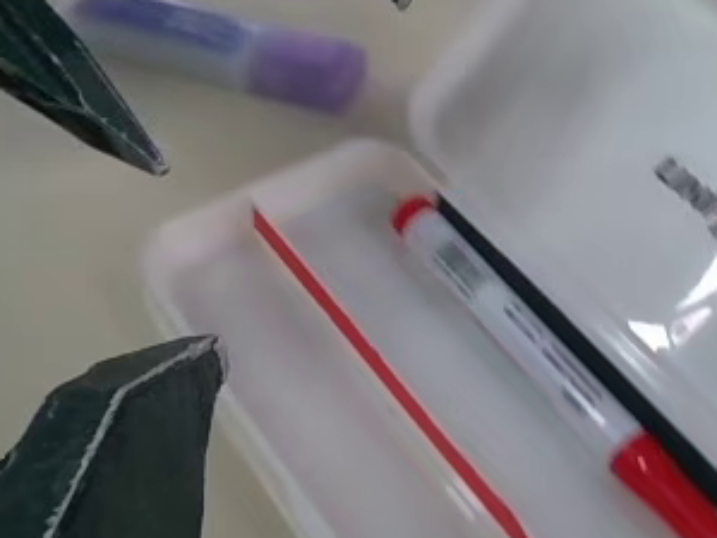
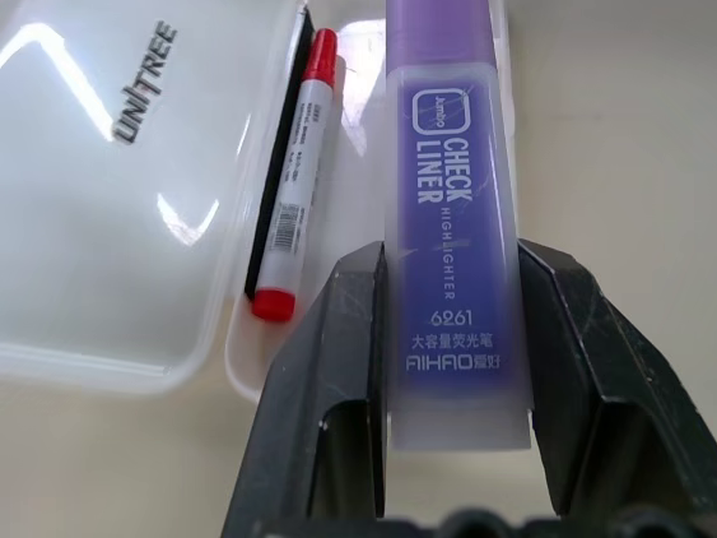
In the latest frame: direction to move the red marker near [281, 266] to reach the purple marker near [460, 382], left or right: right
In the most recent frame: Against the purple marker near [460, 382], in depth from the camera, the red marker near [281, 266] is farther.
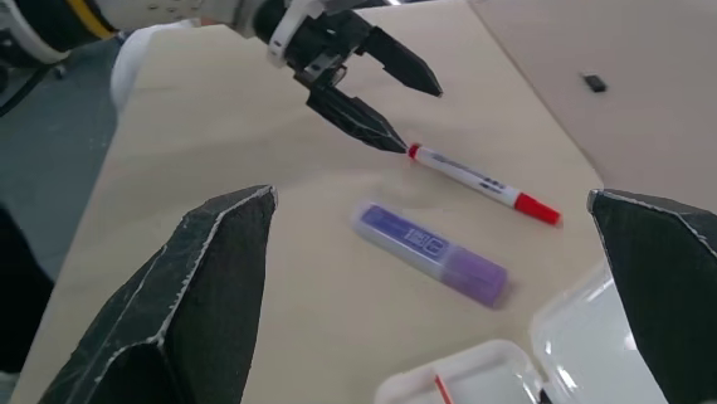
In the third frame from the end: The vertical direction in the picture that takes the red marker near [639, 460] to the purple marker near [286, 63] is up.
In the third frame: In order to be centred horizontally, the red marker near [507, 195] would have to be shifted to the left.
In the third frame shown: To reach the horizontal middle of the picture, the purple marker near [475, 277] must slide left.
